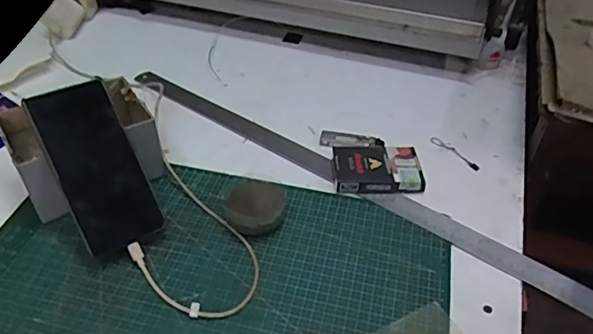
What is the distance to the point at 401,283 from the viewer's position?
1.584 feet

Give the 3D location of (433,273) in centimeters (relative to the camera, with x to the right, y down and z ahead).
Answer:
(13.1, 10.2, 49.0)

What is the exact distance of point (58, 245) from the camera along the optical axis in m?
0.512

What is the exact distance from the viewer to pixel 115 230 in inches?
19.34

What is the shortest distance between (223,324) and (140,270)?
102mm

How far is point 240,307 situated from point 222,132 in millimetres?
257

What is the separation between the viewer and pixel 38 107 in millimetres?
485

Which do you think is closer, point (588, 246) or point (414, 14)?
point (414, 14)

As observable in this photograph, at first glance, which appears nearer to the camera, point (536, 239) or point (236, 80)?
point (236, 80)

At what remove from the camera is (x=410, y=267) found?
497 millimetres

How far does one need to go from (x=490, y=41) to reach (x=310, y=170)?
1.185ft

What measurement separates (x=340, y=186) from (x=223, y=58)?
34.1cm

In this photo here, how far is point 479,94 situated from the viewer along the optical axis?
731 millimetres

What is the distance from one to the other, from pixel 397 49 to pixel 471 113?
16.5 centimetres

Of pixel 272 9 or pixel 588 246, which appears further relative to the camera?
pixel 588 246

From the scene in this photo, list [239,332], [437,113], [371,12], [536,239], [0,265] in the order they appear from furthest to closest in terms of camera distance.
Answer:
[536,239]
[371,12]
[437,113]
[0,265]
[239,332]

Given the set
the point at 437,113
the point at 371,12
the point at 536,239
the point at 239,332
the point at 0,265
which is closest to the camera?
the point at 239,332

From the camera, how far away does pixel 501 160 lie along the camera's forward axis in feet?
2.030

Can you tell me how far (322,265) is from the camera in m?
0.499

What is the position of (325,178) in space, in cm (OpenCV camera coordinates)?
(3.4, 1.3, 59.1)

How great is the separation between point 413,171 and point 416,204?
0.127 feet

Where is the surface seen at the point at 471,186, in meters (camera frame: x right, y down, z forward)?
(0.201, 0.022, 0.587)

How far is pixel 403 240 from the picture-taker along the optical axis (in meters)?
0.523
